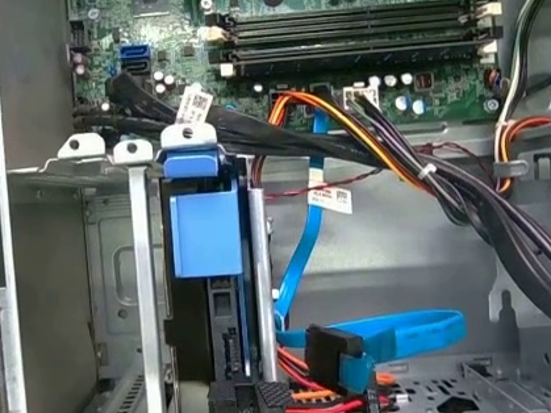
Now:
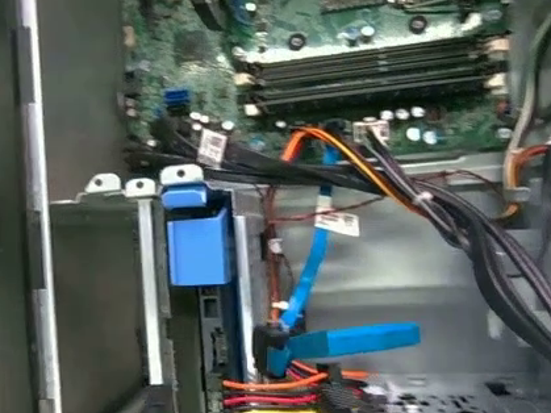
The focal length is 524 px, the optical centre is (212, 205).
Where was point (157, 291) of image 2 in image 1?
[153, 285]
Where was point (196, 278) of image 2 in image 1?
[207, 267]
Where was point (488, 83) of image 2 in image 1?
[482, 49]
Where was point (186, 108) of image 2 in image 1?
[147, 66]
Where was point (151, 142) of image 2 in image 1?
[105, 106]
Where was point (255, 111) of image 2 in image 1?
[231, 71]
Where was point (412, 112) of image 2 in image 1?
[400, 78]
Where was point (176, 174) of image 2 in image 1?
[182, 134]
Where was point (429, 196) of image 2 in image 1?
[434, 169]
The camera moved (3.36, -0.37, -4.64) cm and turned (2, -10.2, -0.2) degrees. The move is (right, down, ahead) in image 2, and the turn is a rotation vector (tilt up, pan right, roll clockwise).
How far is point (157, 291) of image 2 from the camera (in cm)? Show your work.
In image 1: (153, 285)
Lens distortion: small
Without the rotation = (153, 285) rotated by (-2, 10.2, 0.2) degrees = (246, 303)
Disparity in x = 246 − 157 = 89 px
Pixels from centre = 246 − 212 = 34 px
Depth = (focal length × move right − pixels from centre × move ahead) ÷ disparity = (524 × 3.36 − 34 × (-4.64)) ÷ 89 = (1760.64 − (-157.76)) ÷ 89 = 1918.4 ÷ 89 = 21.6 cm
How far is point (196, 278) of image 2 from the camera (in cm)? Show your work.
In image 1: (207, 267)
Lens distortion: small
Without the rotation = (207, 267) rotated by (-2, 10.2, 0.2) degrees = (301, 287)
Disparity in x = 301 − 196 = 105 px
Pixels from centre = 301 − 212 = 89 px
Depth = (focal length × move right − pixels from centre × move ahead) ÷ disparity = (524 × 3.36 − 89 × (-4.64)) ÷ 105 = (1760.64 − (-412.96)) ÷ 105 = 2173.6 ÷ 105 = 20.7 cm
